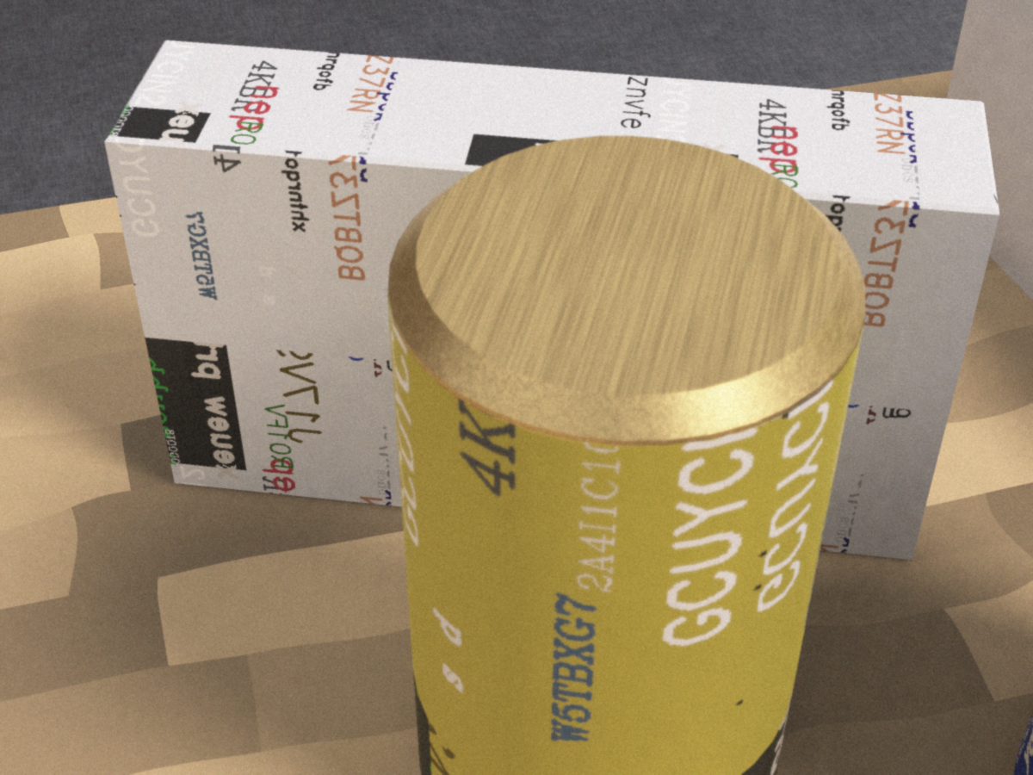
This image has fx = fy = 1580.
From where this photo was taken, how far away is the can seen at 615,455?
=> 19.7 centimetres
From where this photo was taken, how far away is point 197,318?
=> 31.9 centimetres
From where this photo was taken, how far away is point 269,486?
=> 35.0 centimetres
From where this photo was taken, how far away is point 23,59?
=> 199.4 centimetres
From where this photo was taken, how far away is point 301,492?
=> 35.0 centimetres
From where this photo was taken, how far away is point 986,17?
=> 39.3 centimetres
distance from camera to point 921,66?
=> 198.5 centimetres
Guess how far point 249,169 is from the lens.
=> 29.2 centimetres
